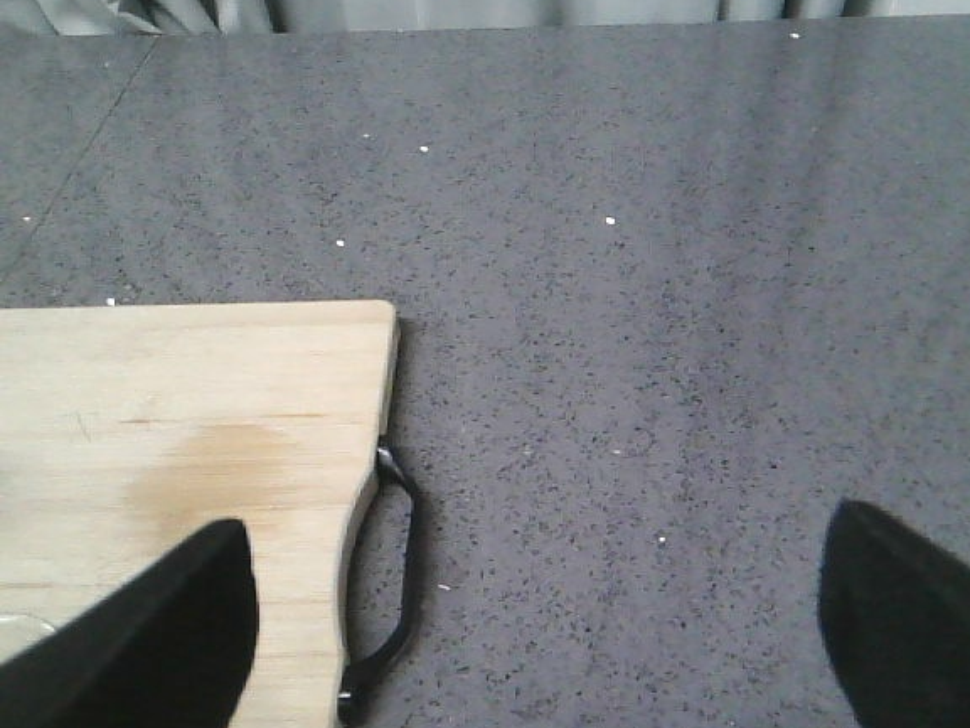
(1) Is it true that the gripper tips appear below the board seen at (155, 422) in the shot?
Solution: yes
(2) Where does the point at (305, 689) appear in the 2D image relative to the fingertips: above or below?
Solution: below
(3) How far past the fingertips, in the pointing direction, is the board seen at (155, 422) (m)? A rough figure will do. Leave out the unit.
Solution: 0.22
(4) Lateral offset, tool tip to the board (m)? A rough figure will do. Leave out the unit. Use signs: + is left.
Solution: +0.16
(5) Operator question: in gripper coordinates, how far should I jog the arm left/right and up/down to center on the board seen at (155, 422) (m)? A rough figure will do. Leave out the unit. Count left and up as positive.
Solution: [+0.16, -0.08]
